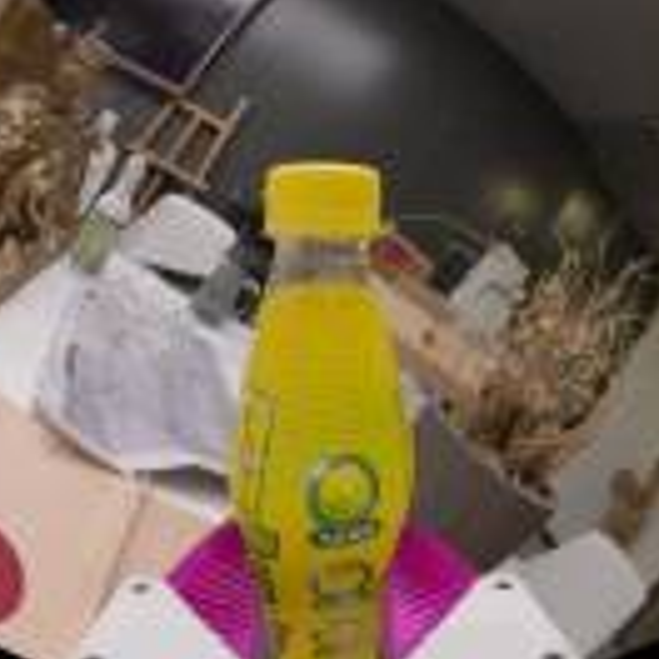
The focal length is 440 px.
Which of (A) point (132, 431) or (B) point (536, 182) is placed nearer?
(A) point (132, 431)

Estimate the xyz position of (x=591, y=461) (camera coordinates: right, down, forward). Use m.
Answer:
(2.590, 1.267, 3.587)

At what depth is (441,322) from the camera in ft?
2.792

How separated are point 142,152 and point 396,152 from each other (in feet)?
4.686

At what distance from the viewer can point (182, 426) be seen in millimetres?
491

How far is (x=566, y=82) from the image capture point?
2120 millimetres

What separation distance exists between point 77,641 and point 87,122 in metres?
2.619

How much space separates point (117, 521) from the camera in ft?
0.986

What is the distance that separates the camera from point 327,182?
0.336 feet

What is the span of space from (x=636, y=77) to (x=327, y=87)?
5.776 ft

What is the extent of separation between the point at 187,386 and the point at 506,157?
2.611 metres

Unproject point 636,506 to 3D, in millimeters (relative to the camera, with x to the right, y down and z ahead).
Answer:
(2310, 1287, 2438)

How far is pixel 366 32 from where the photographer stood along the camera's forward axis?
6.938 ft

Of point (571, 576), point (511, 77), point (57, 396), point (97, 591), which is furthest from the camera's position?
point (511, 77)

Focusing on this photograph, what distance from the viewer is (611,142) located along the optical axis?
7.590 feet

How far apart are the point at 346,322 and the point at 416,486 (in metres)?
0.408

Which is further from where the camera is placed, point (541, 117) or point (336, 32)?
point (541, 117)

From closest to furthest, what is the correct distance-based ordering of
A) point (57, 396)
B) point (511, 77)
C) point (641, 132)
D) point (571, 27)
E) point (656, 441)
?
point (57, 396) → point (571, 27) → point (641, 132) → point (511, 77) → point (656, 441)

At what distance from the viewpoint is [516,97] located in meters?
2.367

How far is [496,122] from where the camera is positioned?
2402 millimetres

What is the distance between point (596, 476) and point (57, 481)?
14.448 feet

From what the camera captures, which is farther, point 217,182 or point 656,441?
point 656,441

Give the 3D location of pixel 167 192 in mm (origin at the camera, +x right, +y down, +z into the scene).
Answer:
(-892, -769, 2222)
